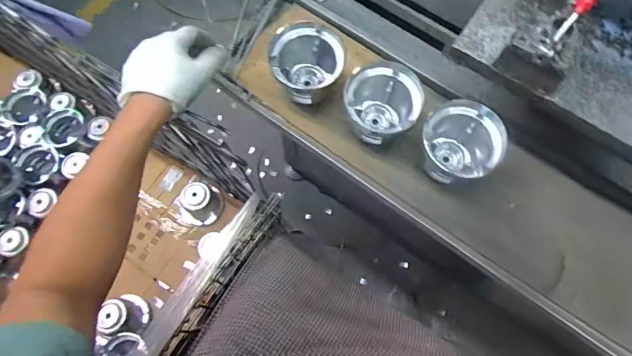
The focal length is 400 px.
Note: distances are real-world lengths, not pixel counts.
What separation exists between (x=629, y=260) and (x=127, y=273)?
858 mm

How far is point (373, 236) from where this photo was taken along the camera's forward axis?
124.7cm

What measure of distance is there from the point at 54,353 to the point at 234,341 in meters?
0.328

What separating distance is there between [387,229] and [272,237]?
48.6 centimetres

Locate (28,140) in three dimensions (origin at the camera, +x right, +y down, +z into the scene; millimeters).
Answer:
(-617, -81, 865)

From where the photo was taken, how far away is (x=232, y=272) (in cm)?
78.3

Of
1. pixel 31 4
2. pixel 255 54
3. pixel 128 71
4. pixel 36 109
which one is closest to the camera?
pixel 128 71

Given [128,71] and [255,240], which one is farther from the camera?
[255,240]

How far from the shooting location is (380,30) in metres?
0.665

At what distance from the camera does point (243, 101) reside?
543 mm

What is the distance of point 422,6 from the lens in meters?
0.610

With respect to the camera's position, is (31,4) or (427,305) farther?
(427,305)

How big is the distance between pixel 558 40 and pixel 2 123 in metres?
1.067

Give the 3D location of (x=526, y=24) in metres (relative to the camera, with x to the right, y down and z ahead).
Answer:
(0.209, -0.152, 0.400)

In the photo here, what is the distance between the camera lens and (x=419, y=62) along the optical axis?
2.116 ft

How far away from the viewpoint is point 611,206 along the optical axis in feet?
1.644

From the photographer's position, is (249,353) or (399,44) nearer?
(249,353)

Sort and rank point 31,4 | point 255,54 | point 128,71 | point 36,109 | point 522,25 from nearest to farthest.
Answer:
point 522,25 < point 128,71 < point 255,54 < point 31,4 < point 36,109

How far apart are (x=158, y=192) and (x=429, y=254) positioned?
77.7 cm

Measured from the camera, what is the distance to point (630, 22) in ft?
1.481

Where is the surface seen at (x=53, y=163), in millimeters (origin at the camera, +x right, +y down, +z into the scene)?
(-572, -33, 877)

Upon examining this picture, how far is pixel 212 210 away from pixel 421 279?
667 millimetres

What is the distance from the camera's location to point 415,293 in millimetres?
1199
